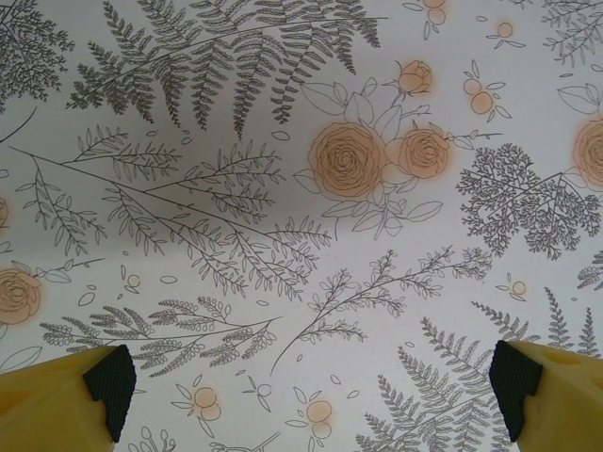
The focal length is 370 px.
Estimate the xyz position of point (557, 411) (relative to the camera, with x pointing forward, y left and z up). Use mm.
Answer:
(70, -49, -36)

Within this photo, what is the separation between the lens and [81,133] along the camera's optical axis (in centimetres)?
17.5

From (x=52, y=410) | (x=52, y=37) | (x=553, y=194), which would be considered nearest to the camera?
(x=52, y=410)

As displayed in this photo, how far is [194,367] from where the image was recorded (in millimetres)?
181

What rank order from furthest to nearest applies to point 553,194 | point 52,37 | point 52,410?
1. point 553,194
2. point 52,37
3. point 52,410

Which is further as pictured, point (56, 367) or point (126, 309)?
point (126, 309)

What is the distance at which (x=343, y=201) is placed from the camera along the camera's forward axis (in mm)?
188

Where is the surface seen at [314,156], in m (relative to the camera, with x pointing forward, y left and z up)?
(0.187, -0.005, 0.035)

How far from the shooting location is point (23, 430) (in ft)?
0.20

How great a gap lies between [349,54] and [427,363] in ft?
0.55

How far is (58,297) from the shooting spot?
174 millimetres

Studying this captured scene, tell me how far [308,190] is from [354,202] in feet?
0.08

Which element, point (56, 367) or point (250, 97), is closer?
point (56, 367)

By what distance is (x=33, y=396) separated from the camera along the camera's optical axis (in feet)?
0.22

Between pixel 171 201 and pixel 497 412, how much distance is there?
0.20 metres

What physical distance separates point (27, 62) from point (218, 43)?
90 mm

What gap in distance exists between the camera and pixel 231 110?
0.599ft

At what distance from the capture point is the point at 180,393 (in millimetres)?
180

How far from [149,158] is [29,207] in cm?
6.0

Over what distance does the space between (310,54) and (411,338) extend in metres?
0.16

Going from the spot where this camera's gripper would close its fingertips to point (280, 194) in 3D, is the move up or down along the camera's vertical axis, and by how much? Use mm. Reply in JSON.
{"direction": "up", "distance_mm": 50}

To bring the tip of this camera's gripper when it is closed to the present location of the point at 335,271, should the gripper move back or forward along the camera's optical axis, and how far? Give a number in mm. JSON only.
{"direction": "forward", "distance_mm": 94}

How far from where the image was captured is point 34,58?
0.17 metres

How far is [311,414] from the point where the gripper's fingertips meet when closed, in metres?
0.11

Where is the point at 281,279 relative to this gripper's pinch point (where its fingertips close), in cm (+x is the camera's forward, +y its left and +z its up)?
(9.1, 1.4, 0.8)

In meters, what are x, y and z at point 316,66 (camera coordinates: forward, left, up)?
(0.187, -0.006, 0.082)
